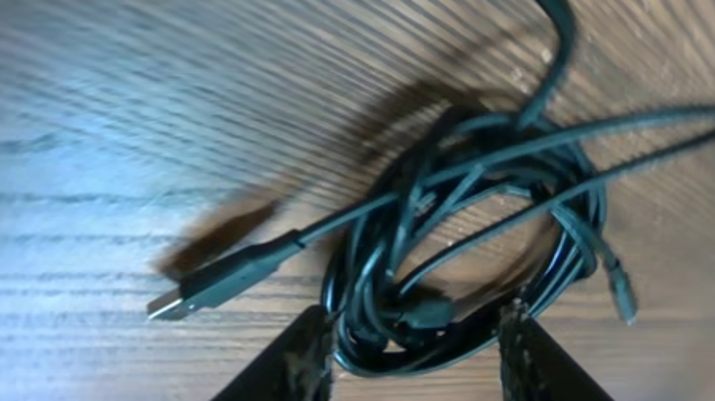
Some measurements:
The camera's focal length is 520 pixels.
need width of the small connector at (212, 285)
0.5 inches
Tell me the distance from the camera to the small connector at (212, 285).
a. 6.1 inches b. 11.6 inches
a. 6.1 inches
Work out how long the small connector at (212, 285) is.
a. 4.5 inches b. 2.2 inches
b. 2.2 inches
